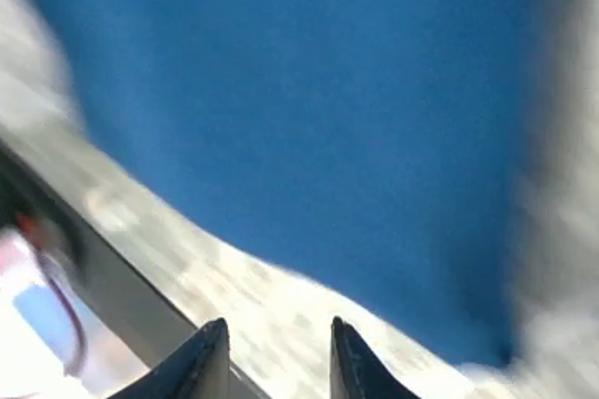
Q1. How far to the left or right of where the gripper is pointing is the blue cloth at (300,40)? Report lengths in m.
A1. 0.005 to the right

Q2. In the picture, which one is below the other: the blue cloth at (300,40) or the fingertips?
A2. the fingertips

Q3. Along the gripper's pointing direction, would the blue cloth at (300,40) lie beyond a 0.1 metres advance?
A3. no

